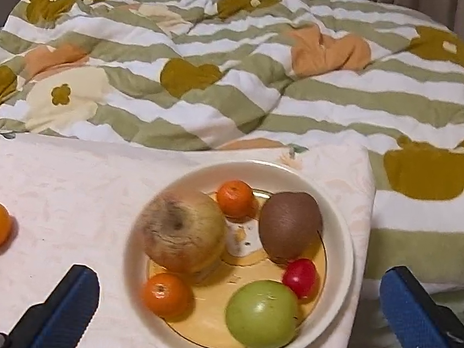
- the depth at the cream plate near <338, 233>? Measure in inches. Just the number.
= 10.9
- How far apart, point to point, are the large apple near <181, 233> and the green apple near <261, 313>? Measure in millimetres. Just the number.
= 87
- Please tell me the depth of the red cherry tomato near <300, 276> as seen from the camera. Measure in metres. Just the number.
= 0.257
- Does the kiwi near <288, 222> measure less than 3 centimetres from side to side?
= No
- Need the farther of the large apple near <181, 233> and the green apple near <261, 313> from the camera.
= large apple
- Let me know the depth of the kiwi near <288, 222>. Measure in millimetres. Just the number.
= 274
